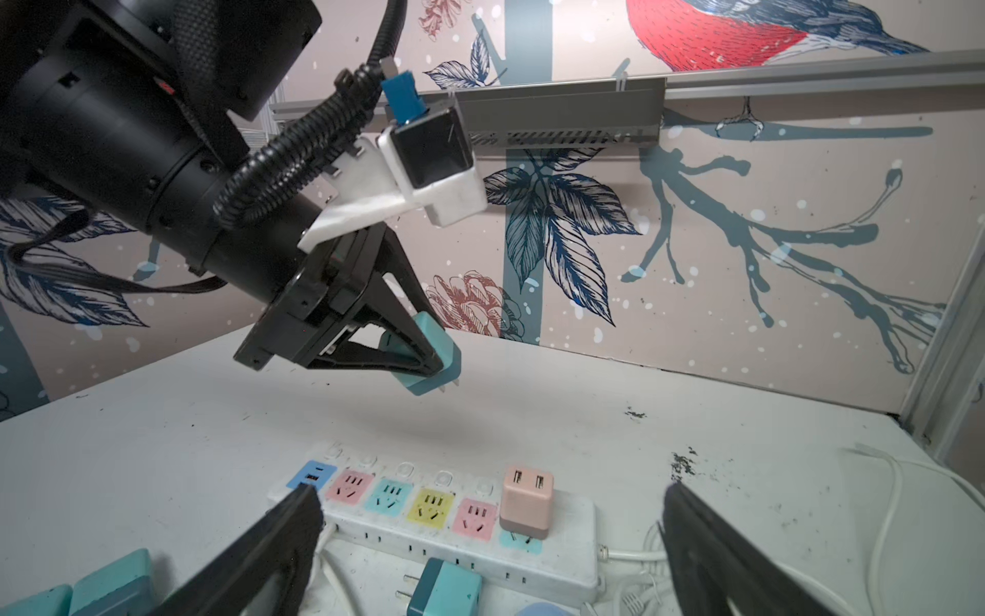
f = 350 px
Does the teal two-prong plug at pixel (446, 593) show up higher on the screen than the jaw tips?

No.

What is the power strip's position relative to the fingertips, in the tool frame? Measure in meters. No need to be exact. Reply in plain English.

To touch the power strip, the robot must shift its gripper 0.06 m to the left, 0.21 m down and 0.14 m forward.

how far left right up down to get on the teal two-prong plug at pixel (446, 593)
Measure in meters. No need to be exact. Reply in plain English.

Lining the jaws up with the teal two-prong plug at pixel (446, 593) requires a translation of 0.03 m to the left and 0.20 m down.

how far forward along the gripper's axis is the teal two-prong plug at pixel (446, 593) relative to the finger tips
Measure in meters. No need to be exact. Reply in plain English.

The axial distance from the jaws to the teal two-prong plug at pixel (446, 593) is 0.07 m.

